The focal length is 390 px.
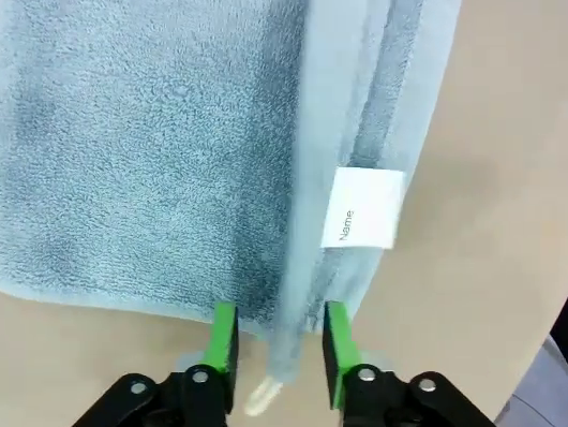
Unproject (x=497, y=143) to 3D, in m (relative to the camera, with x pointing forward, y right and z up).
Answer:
(0.163, 0.101, 0.034)

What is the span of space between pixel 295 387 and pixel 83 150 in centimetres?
15.9

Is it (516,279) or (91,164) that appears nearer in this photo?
(91,164)

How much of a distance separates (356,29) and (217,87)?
0.180 feet

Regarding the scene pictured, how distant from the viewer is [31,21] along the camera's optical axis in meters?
0.118

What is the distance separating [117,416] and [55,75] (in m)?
0.125

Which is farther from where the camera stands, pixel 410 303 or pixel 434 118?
pixel 410 303

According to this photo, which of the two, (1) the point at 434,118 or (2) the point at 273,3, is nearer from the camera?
(2) the point at 273,3

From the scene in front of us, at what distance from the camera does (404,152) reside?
15.4cm

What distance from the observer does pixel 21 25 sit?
11.8 cm

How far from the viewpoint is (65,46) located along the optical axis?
125 mm

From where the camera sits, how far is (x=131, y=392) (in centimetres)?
9.0

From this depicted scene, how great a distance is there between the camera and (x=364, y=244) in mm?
150

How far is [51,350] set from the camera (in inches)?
6.76

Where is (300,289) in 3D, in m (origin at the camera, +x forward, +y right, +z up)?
(0.156, 0.007, -0.030)

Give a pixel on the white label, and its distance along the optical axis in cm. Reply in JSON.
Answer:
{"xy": [362, 208], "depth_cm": 14.6}

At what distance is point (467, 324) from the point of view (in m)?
0.199

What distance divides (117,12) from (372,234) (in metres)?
0.130
